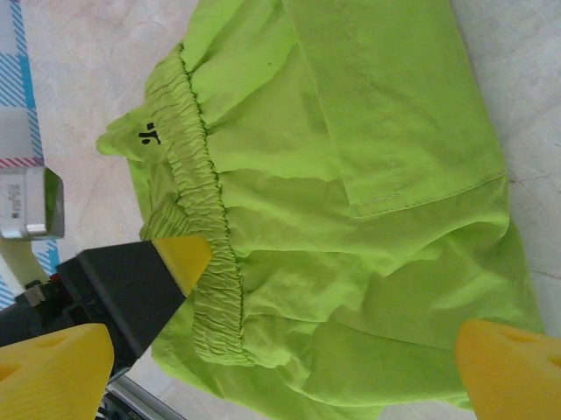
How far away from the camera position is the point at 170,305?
0.179m

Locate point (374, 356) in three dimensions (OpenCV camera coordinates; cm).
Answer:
(4.9, 7.3, 17.2)

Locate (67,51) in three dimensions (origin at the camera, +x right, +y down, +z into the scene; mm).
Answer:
(-267, -206, 437)

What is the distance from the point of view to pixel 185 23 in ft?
0.955

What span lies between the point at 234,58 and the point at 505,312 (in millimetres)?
183

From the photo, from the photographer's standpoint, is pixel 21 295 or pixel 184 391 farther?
pixel 184 391

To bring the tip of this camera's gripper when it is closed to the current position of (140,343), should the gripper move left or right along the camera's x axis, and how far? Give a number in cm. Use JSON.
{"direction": "left", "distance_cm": 6.6}

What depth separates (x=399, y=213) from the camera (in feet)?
0.509

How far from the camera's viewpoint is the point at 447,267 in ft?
0.503

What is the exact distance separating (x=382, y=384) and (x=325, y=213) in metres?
0.088

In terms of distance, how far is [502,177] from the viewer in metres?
0.145

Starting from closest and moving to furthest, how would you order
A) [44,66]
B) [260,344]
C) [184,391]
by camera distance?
[260,344] → [184,391] → [44,66]

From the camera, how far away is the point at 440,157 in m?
0.145

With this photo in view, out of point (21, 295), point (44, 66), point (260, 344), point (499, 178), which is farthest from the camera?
point (44, 66)

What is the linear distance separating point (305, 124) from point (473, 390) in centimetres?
13.4

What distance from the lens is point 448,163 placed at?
145 millimetres

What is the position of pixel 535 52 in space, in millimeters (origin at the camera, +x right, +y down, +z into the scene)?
(115, -71, 152)

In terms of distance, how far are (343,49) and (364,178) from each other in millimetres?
59

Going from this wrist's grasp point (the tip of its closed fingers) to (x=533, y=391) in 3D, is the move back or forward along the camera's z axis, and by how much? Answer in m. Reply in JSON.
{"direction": "back", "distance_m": 0.027}

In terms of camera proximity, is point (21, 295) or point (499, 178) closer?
point (499, 178)

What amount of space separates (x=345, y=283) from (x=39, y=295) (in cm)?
15.6

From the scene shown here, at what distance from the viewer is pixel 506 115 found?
0.531 ft

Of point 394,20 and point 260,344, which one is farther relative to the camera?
point 260,344

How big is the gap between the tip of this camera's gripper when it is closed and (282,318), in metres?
0.118

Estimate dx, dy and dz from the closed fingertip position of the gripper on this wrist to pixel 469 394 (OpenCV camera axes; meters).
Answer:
(0.048, 0.012, -0.005)

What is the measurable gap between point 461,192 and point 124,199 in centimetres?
36.6

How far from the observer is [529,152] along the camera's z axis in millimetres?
159
